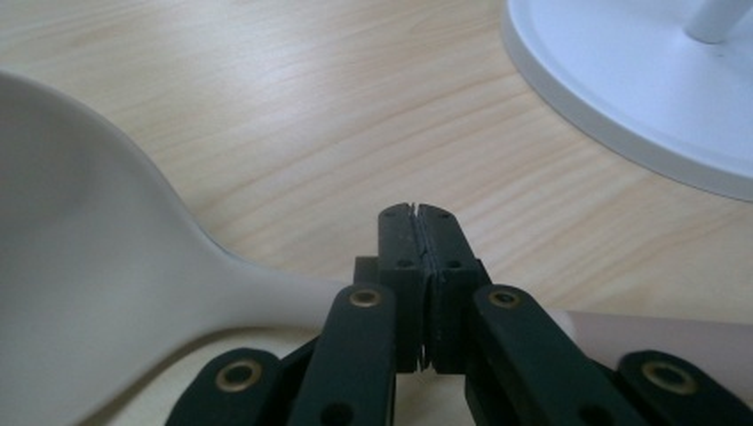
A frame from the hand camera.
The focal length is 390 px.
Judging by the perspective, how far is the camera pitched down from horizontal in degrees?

57

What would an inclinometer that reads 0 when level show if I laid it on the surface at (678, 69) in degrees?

1

